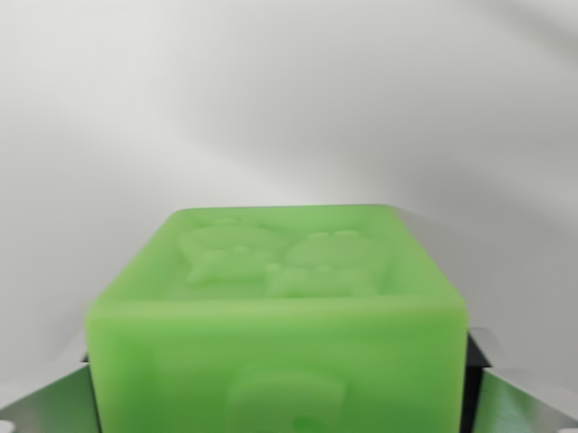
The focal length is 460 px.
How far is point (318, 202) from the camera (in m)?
0.11
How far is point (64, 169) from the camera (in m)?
0.11
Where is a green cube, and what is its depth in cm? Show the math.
Pixel: (295, 319)
Opposite edges: (87, 319), (466, 319)
Span in pixels = 466 - 87 = 379 px
Real span: about 5.7 cm
Depth = focal length * real span / span in pixels = 460 * 5.7 / 379 = 6.9 cm
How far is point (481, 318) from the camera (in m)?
0.12
